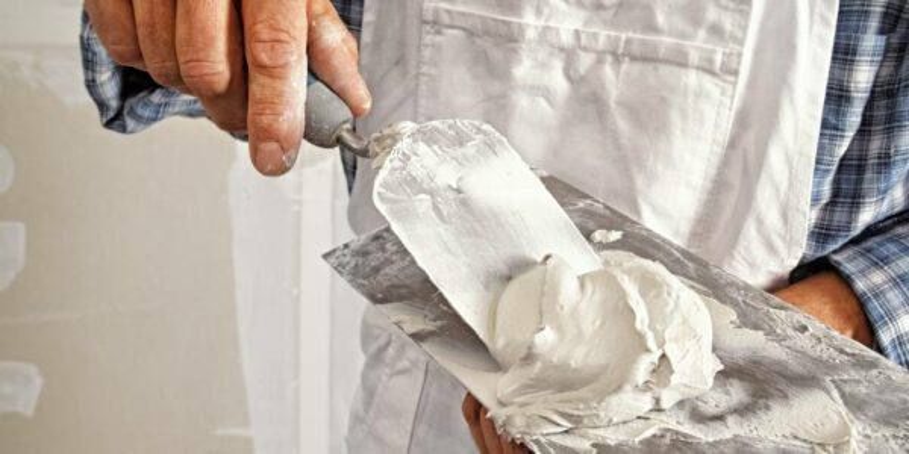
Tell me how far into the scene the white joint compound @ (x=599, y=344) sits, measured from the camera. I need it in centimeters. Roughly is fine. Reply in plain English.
The distance between the lens and the white joint compound @ (x=599, y=344) is 79 cm.
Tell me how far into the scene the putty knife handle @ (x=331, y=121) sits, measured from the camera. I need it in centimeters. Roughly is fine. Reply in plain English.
The distance between the lens and the putty knife handle @ (x=331, y=121) is 83 cm.
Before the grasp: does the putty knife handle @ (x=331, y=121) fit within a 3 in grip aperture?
Yes.
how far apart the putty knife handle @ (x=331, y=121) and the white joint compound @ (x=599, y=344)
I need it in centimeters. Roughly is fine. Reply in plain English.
The putty knife handle @ (x=331, y=121) and the white joint compound @ (x=599, y=344) are 20 cm apart.
